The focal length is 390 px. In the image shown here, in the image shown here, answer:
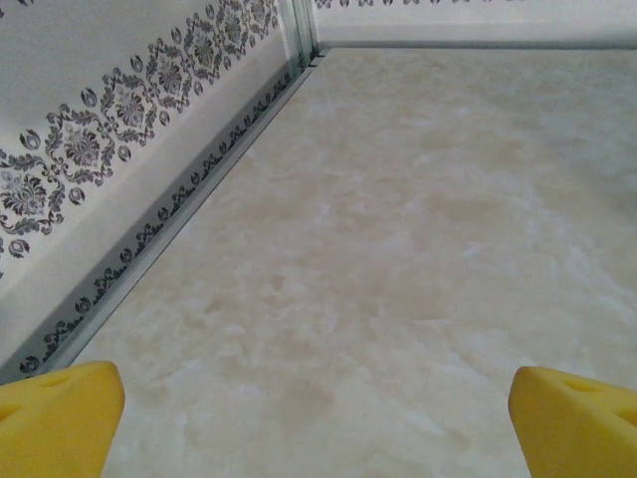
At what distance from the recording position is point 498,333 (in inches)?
8.91

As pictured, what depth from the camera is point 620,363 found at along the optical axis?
0.203 m

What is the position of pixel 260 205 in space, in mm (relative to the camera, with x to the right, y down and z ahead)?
(-45, -32, 340)

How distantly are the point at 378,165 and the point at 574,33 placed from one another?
309mm

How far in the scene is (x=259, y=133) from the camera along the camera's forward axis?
0.435 meters

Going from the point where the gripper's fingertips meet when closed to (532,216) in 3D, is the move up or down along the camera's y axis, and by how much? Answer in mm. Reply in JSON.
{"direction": "up", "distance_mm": 53}

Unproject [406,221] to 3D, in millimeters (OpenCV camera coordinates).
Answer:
(72, -16, 297)

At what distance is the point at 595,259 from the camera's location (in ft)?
0.809

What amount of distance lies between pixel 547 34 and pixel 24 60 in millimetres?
523

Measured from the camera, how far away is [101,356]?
0.880ft

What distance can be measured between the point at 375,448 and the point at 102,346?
0.195 m

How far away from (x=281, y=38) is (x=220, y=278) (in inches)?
15.88

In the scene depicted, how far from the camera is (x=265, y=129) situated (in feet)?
1.379

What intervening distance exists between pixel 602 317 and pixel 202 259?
0.269 metres

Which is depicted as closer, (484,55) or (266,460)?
(266,460)

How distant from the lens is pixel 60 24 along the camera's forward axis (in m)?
0.288

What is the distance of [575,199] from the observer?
0.922ft

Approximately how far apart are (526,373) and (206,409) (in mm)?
189

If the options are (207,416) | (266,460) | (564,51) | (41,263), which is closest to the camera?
(266,460)

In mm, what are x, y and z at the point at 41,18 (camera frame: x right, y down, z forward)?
(-193, -159, 276)

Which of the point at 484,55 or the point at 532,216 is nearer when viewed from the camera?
the point at 532,216

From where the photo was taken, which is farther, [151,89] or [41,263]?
[151,89]

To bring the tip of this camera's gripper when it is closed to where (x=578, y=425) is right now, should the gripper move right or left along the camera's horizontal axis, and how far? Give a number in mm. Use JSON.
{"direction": "right", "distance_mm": 49}

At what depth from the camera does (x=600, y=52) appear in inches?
15.88

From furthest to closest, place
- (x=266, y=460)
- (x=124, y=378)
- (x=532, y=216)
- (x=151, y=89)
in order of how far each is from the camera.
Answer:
1. (x=151, y=89)
2. (x=532, y=216)
3. (x=124, y=378)
4. (x=266, y=460)

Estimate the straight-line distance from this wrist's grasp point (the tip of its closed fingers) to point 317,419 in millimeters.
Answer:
134

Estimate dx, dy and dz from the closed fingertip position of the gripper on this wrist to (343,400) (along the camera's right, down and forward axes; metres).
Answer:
(0.017, 0.054, 0.123)
